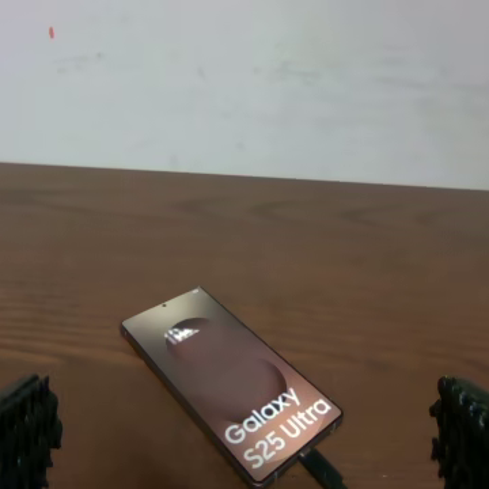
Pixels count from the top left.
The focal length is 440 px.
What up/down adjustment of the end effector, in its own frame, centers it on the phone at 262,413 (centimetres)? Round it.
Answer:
15 cm down.
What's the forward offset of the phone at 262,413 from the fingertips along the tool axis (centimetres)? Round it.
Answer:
13 cm.
